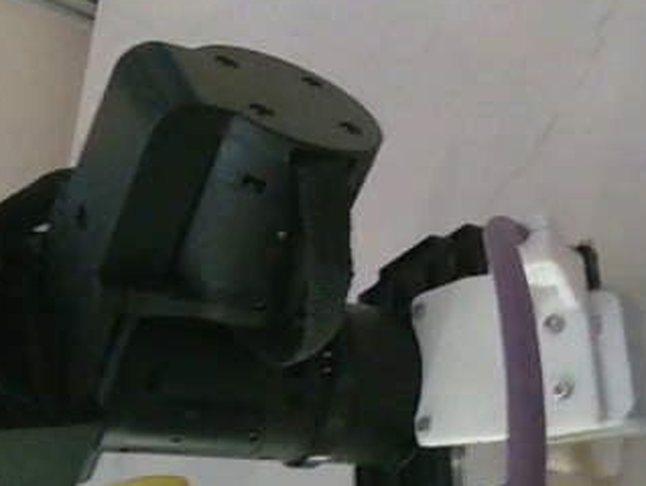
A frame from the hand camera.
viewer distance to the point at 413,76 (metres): 0.477
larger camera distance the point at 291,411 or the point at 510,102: point at 510,102
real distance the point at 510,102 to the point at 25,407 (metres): 0.293
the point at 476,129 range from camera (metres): 0.428
